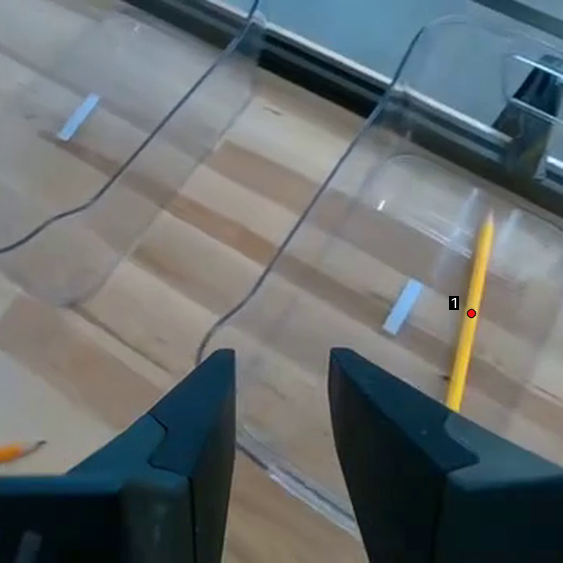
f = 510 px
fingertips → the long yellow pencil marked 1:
25 cm
